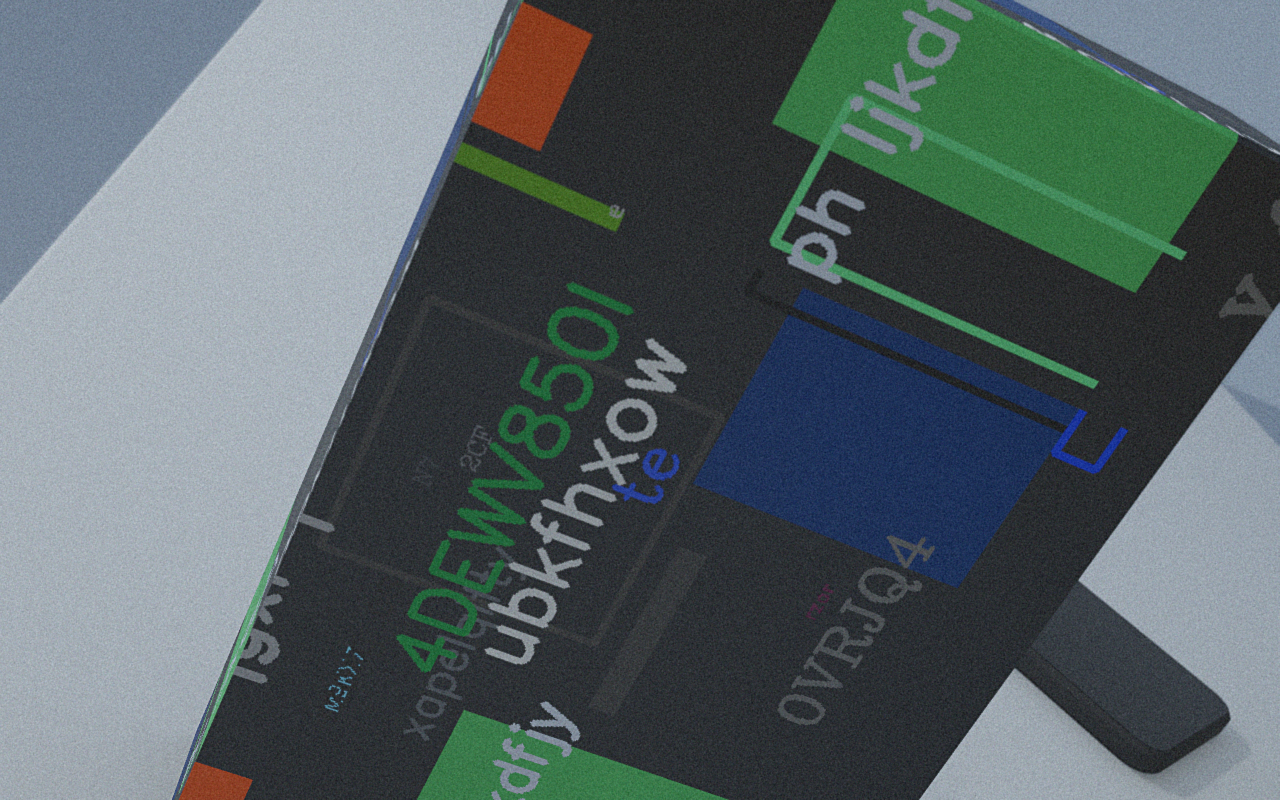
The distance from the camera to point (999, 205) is 168 millimetres.
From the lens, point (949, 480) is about 185 millimetres away.
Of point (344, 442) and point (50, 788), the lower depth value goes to point (344, 442).
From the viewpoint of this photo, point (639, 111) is 161 millimetres away.
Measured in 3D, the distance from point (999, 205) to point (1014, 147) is 7 millimetres.
